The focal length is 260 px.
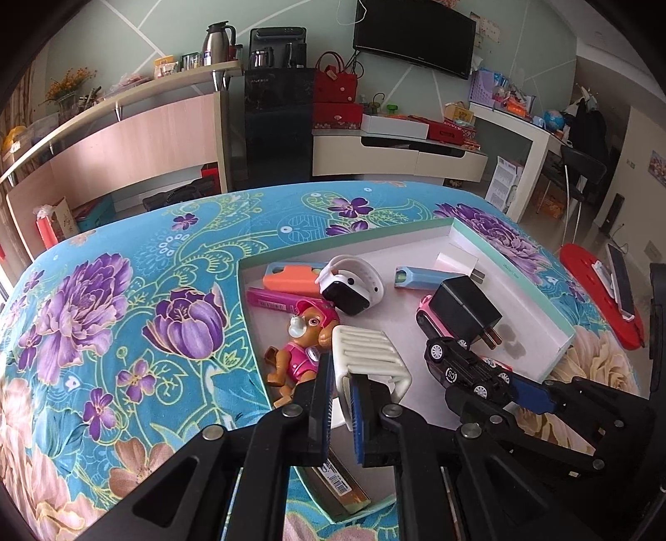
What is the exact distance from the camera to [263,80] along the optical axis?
0.791 m

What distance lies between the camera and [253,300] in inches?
8.65

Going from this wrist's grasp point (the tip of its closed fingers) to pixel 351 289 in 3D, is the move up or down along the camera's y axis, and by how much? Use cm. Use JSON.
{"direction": "up", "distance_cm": 3.8}

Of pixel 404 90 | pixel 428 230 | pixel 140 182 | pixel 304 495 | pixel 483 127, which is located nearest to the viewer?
pixel 304 495

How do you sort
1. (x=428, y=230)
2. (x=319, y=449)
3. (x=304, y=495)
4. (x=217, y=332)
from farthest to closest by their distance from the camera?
1. (x=428, y=230)
2. (x=217, y=332)
3. (x=304, y=495)
4. (x=319, y=449)

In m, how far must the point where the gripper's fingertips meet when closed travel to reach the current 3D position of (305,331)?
0.052

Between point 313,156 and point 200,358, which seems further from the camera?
point 313,156

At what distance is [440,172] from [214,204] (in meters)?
1.582

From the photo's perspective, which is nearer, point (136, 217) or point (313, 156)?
point (136, 217)

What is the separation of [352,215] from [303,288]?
0.568ft

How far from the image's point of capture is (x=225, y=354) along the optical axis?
0.193m

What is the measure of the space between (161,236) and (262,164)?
3.261 feet

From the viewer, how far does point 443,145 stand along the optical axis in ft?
4.415

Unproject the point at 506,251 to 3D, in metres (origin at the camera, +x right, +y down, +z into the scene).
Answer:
(0.259, -0.065, 0.328)

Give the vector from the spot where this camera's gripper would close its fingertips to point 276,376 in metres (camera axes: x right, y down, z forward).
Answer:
(-0.040, 0.019, 0.026)

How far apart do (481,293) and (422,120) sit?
1.704 metres

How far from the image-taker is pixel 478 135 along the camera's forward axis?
1.563m

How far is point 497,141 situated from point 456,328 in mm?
2392

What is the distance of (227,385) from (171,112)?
140.6 centimetres

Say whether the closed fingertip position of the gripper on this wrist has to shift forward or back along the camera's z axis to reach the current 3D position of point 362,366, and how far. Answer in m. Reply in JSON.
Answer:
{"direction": "back", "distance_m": 0.029}

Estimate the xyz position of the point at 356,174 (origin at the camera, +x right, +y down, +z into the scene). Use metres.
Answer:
(0.112, -0.719, 1.432)

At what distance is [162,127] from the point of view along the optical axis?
871 mm

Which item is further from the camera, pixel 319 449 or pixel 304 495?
pixel 304 495

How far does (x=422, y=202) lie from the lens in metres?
0.397

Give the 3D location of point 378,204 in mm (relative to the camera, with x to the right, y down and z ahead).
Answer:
(64, -138, 377)

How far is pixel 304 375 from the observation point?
0.161m

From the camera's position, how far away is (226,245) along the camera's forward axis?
11.29 inches
